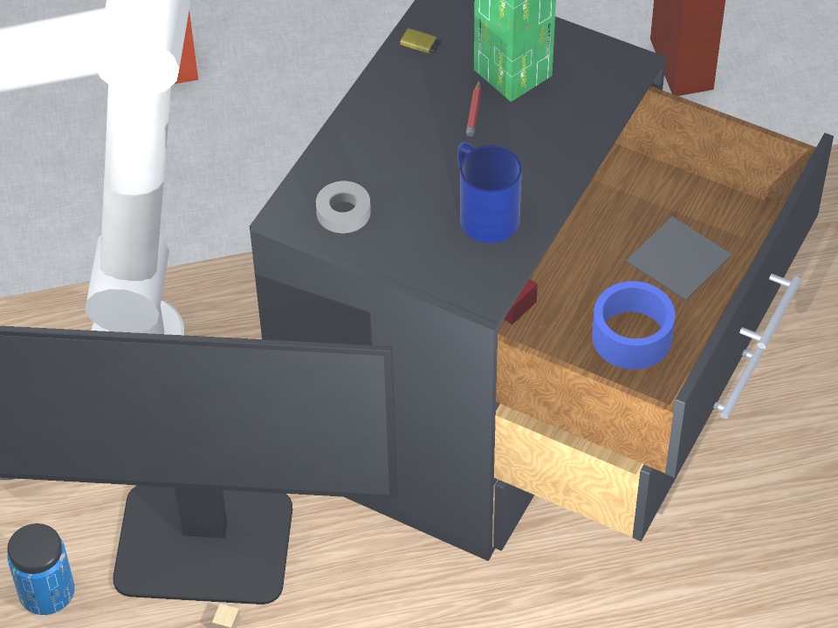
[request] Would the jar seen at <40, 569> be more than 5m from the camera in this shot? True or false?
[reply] false
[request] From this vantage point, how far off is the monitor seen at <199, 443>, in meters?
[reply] Its depth is about 2.81m.
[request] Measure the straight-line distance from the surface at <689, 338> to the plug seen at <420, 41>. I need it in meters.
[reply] I'd say 0.49m.
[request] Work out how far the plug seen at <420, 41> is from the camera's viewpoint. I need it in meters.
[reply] 2.85m or so.
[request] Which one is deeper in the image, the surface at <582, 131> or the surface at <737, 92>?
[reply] It's the surface at <737, 92>.
